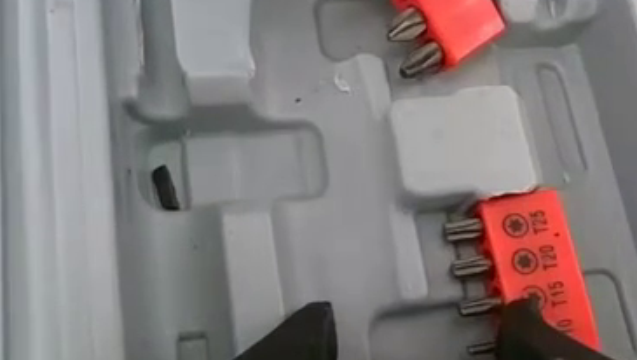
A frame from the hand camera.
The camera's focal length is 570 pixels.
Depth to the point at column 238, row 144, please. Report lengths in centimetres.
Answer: 10.7 centimetres
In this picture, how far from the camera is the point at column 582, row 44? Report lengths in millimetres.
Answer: 119 millimetres
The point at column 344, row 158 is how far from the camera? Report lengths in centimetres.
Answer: 10.5 centimetres
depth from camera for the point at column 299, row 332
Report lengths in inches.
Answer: 3.4 inches
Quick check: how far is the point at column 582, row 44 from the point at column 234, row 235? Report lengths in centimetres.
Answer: 8.3 centimetres
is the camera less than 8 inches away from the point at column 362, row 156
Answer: yes
